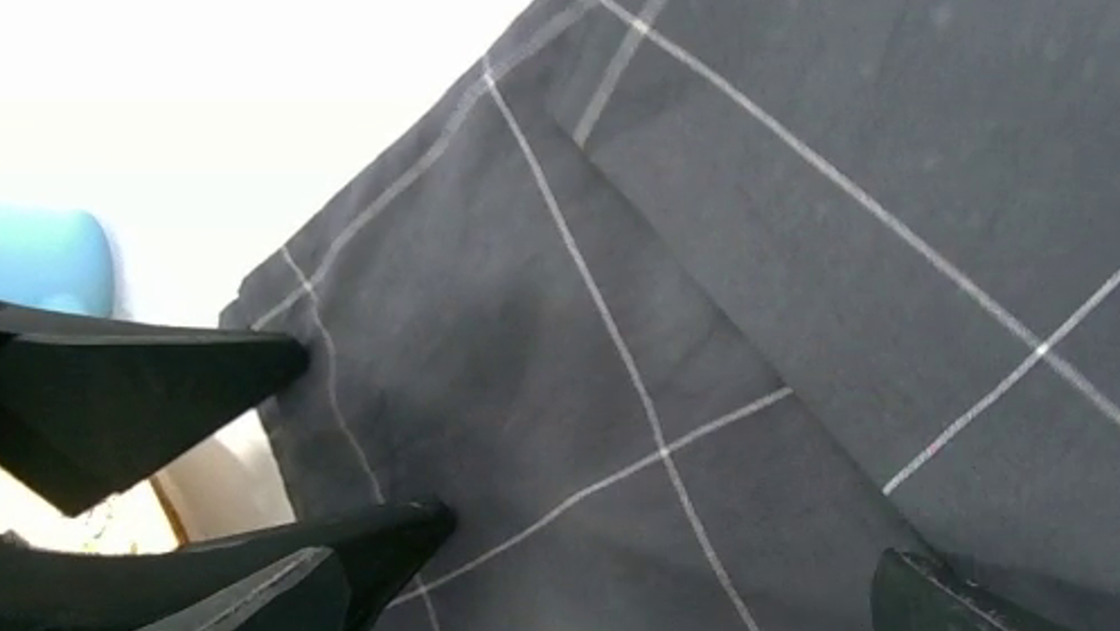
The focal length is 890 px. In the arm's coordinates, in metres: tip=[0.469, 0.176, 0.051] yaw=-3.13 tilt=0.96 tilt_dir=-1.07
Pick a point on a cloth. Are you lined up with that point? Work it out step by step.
Cloth: pixel (839, 235)
Going straight down, the gripper lands at: (713, 534)
Offset right in the image: about 0.027 m
Offset up in the image: about 0.057 m
Image right, in the arm's axes = (cos(yaw), sin(yaw)) = (cos(-3.13), sin(-3.13)) = (-1.000, -0.012)
Image up, in the arm's axes = (-sin(yaw), cos(yaw)) = (0.012, -1.000)
Move = offset right * image right + offset up * image up = 0.027 * (-1.000, -0.012) + 0.057 * (0.012, -1.000) = (-0.026, -0.057) m
Target = tip + move = (0.469, 0.176) + (-0.026, -0.057) = (0.443, 0.119) m
Length of the move = sqrt((-0.026)^2 + (-0.057)^2) = 0.063 m
Lined up (within 0.02 m)? 0.063 >= 0.02, so no
